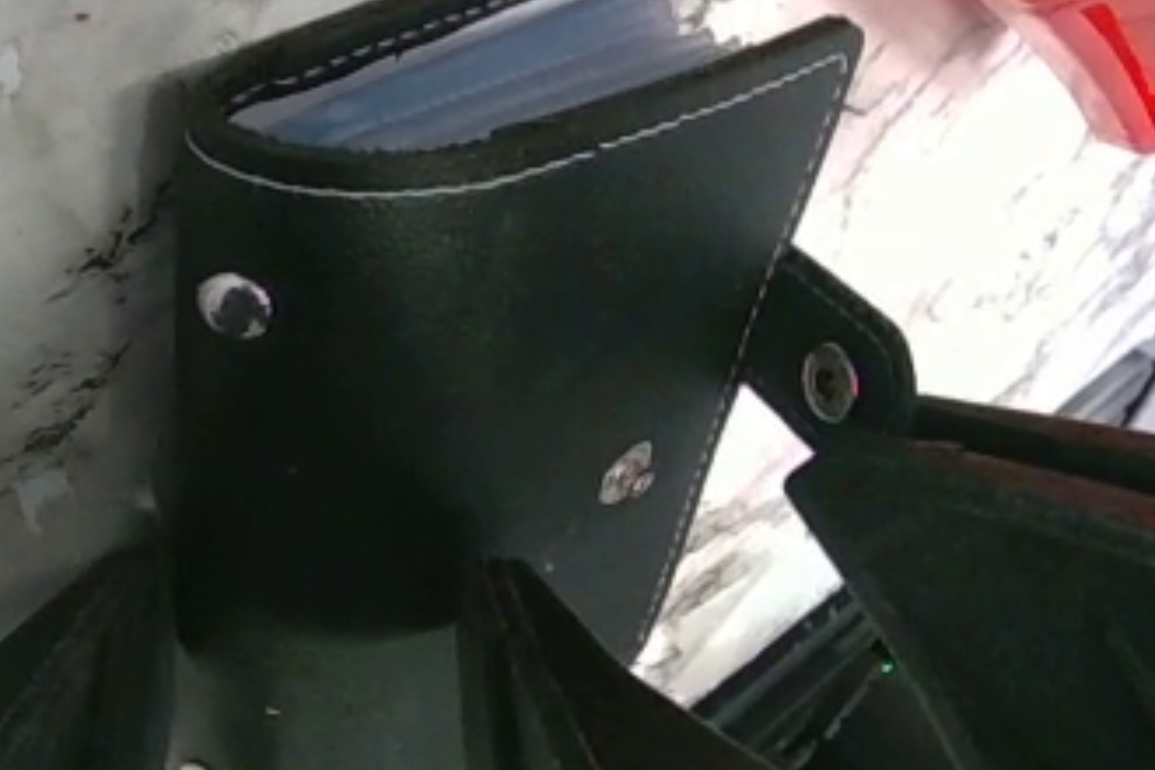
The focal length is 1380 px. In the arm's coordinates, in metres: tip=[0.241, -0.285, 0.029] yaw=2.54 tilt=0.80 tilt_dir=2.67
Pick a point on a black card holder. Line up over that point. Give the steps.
Black card holder: at (432, 362)
Going straight down, the gripper lands at: (313, 586)
Gap right in the image ≈ 0.008 m
Gap up in the image ≈ 0.034 m
Image right, in the arm's axes = (cos(yaw), sin(yaw)) = (cos(2.54), sin(2.54)) = (-0.824, 0.566)
Image up, in the arm's axes = (-sin(yaw), cos(yaw)) = (-0.566, -0.824)
Move = gap right × image right + gap up × image up = 0.008 × (-0.824, 0.566) + 0.034 × (-0.566, -0.824) = (-0.026, -0.023) m
Goal = tip + move = (0.241, -0.285) + (-0.026, -0.023) = (0.215, -0.308) m
Length of the move = √((-0.026)² + (-0.023)²) = 0.035 m
Lined up before moving (within 0.02 m)? 0.035 ≥ 0.02, so no
